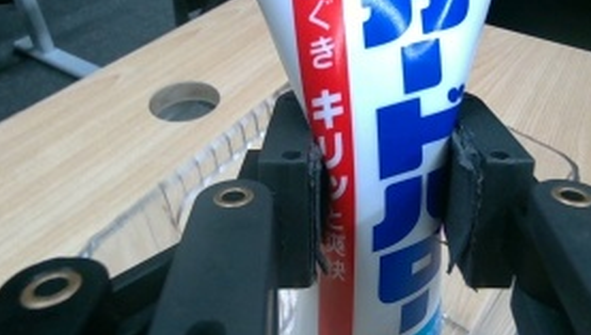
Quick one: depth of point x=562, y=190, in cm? roughly 7.3 cm
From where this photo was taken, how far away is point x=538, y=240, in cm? roughly 6.8 cm
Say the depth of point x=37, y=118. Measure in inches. roughly 12.8 in
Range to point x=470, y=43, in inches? roughly 3.1 in
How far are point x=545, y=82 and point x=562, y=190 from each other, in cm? roughly 32.7 cm
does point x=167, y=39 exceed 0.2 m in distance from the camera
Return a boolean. true
